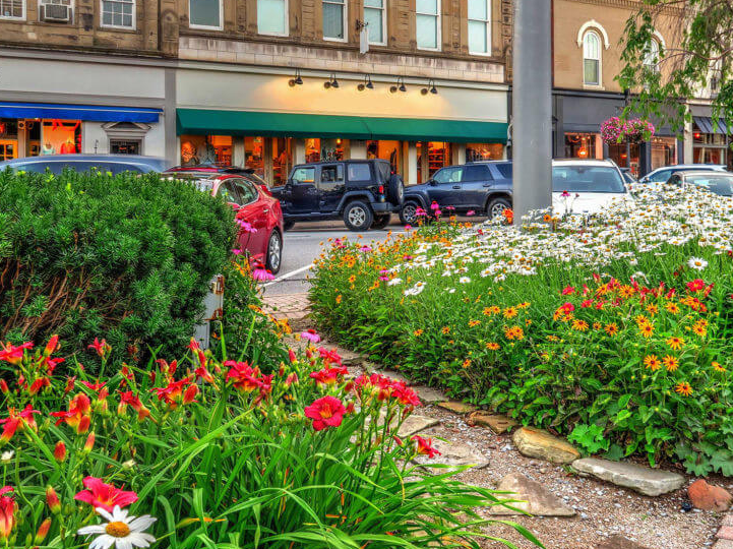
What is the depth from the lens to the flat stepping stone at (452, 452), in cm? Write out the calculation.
Edges: (418, 457), (488, 463)
True size parallel to the image plane ≈ 35.5 cm
Size in pixels = √((488 − 418)² + (463 − 457)²) = 70 px
Focal length ≈ 840 px
Distance = focal length × true size / size in pixels = 840 × 35.5 / 70 = 426.0 cm
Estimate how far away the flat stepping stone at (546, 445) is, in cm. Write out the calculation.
Edges: (511, 437), (581, 455)
True size parallel to the image plane ≈ 37.0 cm
Size in pixels = √((581 − 511)² + (455 − 437)²) = 72 px
Distance = focal length × true size / size in pixels = 840 × 37.0 / 72 = 431.7 cm
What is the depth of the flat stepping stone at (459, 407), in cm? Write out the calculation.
Edges: (438, 402), (474, 411)
True size parallel to the image plane ≈ 22.3 cm
Size in pixels = √((474 − 438)² + (411 − 402)²) = 37 px
Distance = focal length × true size / size in pixels = 840 × 22.3 / 37 = 506.3 cm
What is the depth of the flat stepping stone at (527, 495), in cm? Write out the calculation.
Edges: (489, 510), (576, 513)
True size parallel to the image plane ≈ 39.1 cm
Size in pixels = √((576 − 489)² + (513 − 510)²) = 87 px
Distance = focal length × true size / size in pixels = 840 × 39.1 / 87 = 377.5 cm
